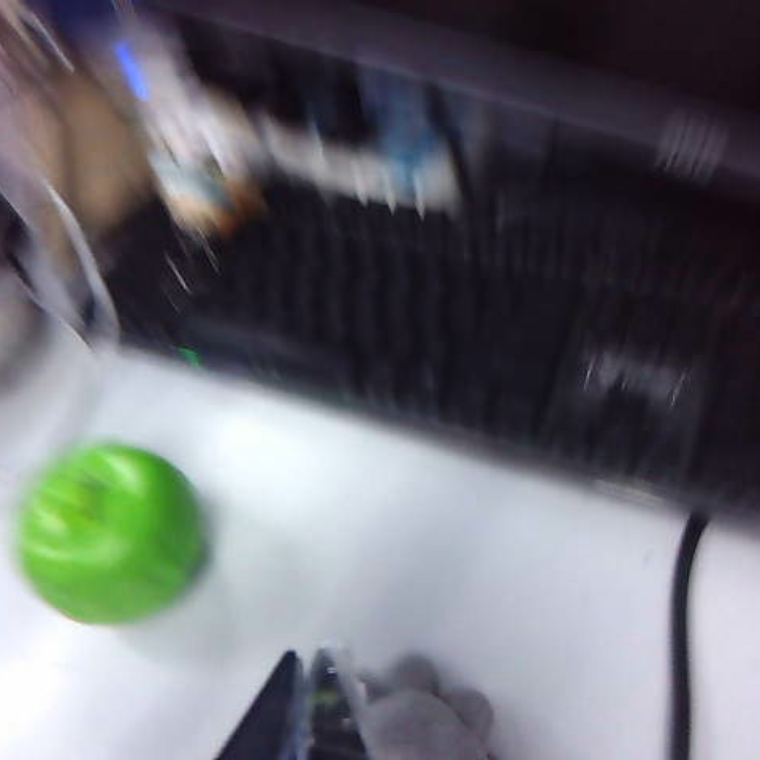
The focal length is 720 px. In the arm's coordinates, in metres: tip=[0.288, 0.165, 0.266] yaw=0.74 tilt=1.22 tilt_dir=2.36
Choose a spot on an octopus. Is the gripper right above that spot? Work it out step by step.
Octopus: at (421, 725)
Going straight down, the gripper lands: below the image
Offset right in the image: about 0.001 m
Offset up in the image: about 0.038 m
Image right, in the arm's axes = (cos(yaw), sin(yaw)) = (cos(0.74), sin(0.74)) = (0.738, 0.674)
Image up, in the arm's axes = (-sin(yaw), cos(yaw)) = (-0.674, 0.738)
Move = offset right * image right + offset up * image up = 0.001 * (0.738, 0.674) + 0.038 * (-0.674, 0.738) = (-0.025, 0.029) m
Goal = tip + move = (0.288, 0.165) + (-0.025, 0.029) = (0.263, 0.194) m
Distance to move = sqrt((-0.025)^2 + 0.029^2) = 0.038 m
Lined up (within 0.02 m)? 0.038 >= 0.02, so no
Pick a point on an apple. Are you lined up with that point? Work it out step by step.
Apple: at (110, 532)
Going straight down, the gripper lands: below the image
Offset right in the image: about -0.127 m
Offset up in the image: about 0.107 m
Image right, in the arm's axes = (cos(yaw), sin(yaw)) = (cos(0.74), sin(0.74)) = (0.738, 0.674)
Image up, in the arm's axes = (-sin(yaw), cos(yaw)) = (-0.674, 0.738)
Move = offset right * image right + offset up * image up = -0.127 * (0.738, 0.674) + 0.107 * (-0.674, 0.738) = (-0.166, -0.007) m
Goal = tip + move = (0.288, 0.165) + (-0.166, -0.007) = (0.122, 0.158) m
Distance to move = sqrt((-0.166)^2 + (-0.007)^2) = 0.166 m
Lined up (within 0.02 m)? 0.166 >= 0.02, so no
